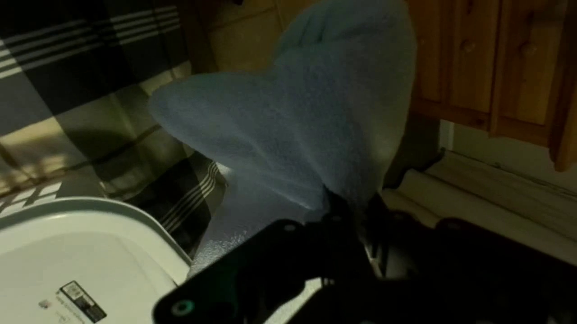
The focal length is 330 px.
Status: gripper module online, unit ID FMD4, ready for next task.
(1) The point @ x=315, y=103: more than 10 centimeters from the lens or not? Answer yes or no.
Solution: Yes.
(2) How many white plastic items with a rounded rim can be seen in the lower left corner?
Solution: Just one.
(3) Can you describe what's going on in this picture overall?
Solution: A dark gripper at the bottom of the view is in front of a piece of soft, blue-grey cloth in a dimly lit room. To the left are a dark plaid fabric and a white plastic item with a rounded edge and a label. Wooden furniture with an orange-brown tone is at the upper right.
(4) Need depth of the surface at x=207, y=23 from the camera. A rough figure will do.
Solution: 119 centimeters.
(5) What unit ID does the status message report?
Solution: FMD4
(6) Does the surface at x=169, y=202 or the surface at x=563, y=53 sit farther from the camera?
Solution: The surface at x=563, y=53.
